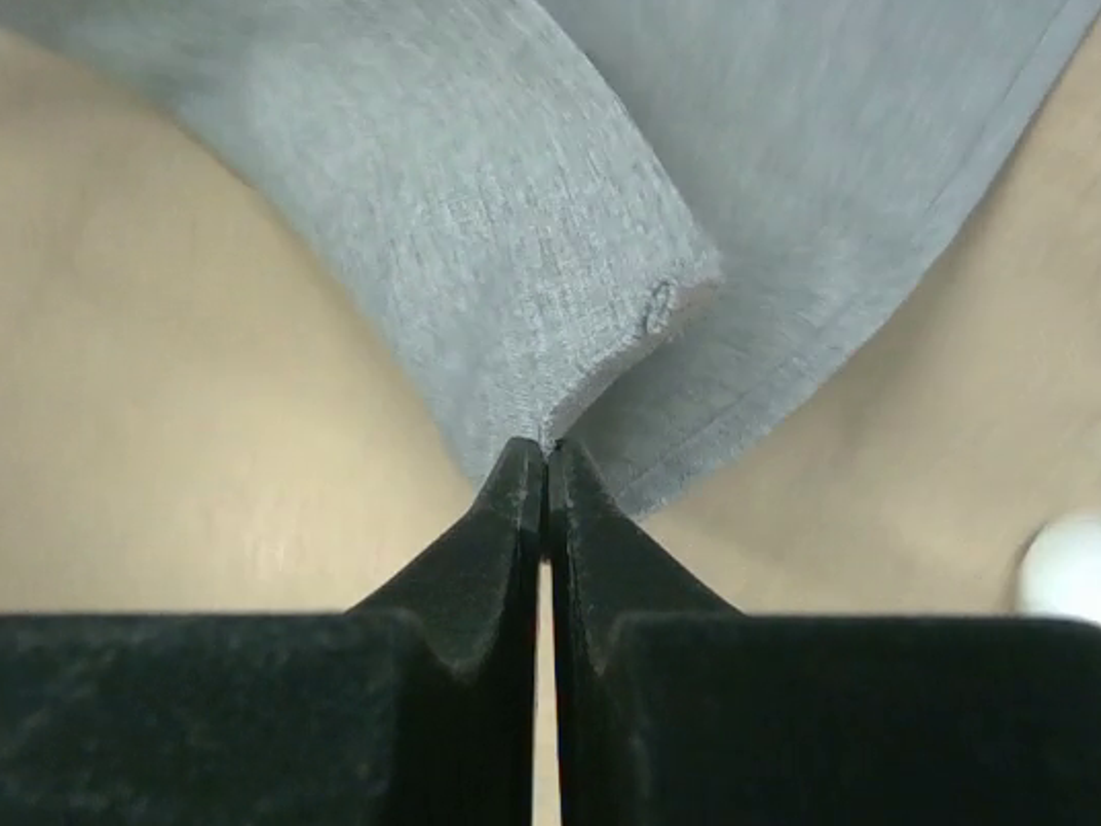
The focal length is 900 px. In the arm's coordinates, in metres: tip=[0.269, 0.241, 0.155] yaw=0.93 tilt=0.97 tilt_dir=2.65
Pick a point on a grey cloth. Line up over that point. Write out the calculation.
Grey cloth: pixel (824, 11)
Where the gripper would land: (634, 436)
Error right in the image ≈ 0.061 m
Error up in the image ≈ 0.138 m
Image right, in the arm's axes = (cos(yaw), sin(yaw)) = (cos(0.93), sin(0.93)) = (0.598, 0.802)
Image up, in the arm's axes = (-sin(yaw), cos(yaw)) = (-0.802, 0.598)
Move = error right × image right + error up × image up = 0.061 × (0.598, 0.802) + 0.138 × (-0.802, 0.598) = (-0.074, 0.131) m
Goal = tip + move = (0.269, 0.241) + (-0.074, 0.131) = (0.195, 0.372) m
Length of the move = √((-0.074)² + 0.131²) = 0.150 m
Lined up to begin with (within 0.02 m)? 0.150 ≥ 0.02, so no
